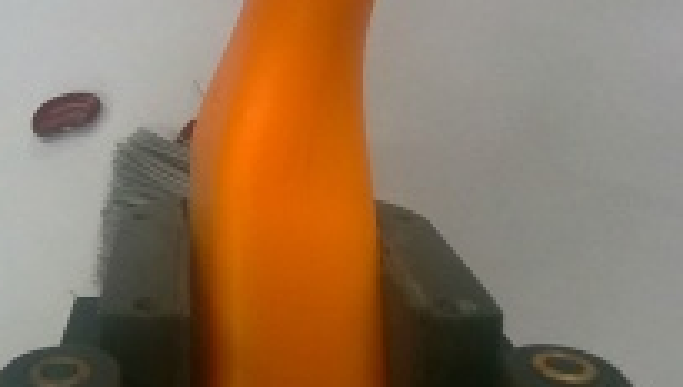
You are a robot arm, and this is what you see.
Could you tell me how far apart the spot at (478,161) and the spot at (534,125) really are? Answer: Approx. 1.2 centimetres.
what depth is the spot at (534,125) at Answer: Approx. 14.1 centimetres.
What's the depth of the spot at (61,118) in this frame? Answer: Approx. 15.2 centimetres.
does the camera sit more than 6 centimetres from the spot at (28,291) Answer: Yes.
